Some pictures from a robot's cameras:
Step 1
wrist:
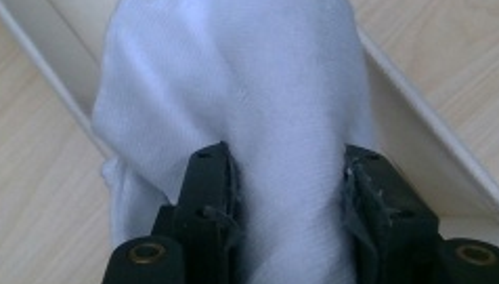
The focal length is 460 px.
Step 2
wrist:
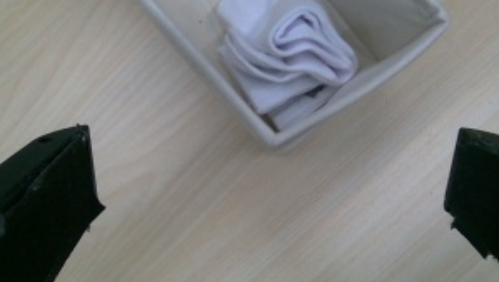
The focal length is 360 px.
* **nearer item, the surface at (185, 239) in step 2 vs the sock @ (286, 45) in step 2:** the sock @ (286, 45) in step 2
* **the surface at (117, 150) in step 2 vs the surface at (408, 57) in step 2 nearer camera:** the surface at (408, 57) in step 2
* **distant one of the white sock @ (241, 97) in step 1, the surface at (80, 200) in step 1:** the surface at (80, 200) in step 1
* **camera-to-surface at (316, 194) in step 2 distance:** 263 mm
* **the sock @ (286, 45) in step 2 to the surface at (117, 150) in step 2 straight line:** 159 mm
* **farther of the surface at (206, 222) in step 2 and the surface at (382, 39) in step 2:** the surface at (206, 222) in step 2
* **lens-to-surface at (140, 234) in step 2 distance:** 270 mm
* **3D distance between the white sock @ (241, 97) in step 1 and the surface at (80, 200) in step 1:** 203 mm
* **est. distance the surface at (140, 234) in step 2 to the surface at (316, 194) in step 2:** 132 mm
